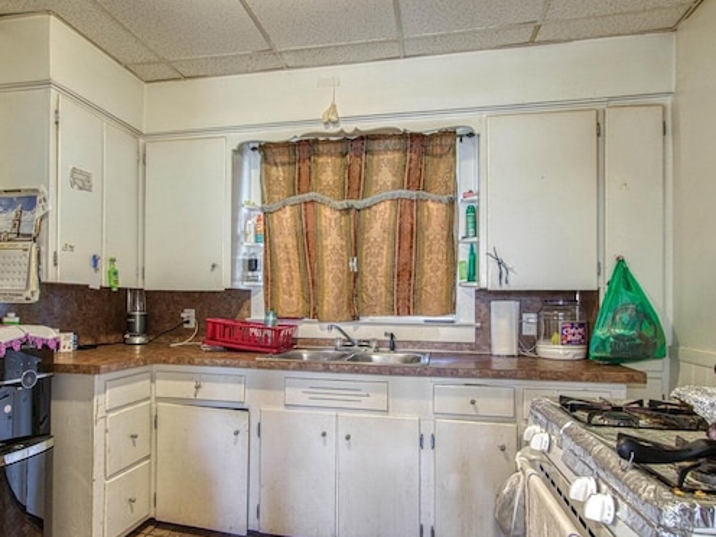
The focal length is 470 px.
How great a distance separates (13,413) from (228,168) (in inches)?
67.5

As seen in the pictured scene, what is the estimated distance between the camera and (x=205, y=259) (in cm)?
285

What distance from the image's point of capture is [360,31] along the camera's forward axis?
2.45m

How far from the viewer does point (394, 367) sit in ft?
7.15

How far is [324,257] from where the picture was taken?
9.30ft

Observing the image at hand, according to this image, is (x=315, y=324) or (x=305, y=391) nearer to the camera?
(x=305, y=391)

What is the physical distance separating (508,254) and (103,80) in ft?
7.94

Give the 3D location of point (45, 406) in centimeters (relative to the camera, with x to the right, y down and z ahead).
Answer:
(-131, 58, 188)

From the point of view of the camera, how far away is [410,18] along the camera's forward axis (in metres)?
2.35

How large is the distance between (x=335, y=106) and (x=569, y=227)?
4.73 feet

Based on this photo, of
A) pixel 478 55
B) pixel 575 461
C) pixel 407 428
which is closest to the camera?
pixel 575 461

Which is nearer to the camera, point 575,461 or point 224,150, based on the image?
point 575,461

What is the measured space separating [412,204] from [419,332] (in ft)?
2.50

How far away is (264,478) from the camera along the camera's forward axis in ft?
7.49

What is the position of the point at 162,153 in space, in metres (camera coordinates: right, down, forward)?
(-1.24, -0.72, 2.93)

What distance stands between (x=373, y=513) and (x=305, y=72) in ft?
7.93

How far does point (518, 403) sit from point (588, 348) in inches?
27.2

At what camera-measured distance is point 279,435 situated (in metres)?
2.28

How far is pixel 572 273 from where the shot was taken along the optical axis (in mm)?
2502

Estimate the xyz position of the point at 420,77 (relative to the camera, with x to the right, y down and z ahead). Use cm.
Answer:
(35, -107, 271)

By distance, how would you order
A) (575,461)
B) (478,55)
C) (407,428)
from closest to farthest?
(575,461), (407,428), (478,55)

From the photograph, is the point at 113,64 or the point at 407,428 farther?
the point at 113,64

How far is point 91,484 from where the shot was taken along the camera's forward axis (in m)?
2.00
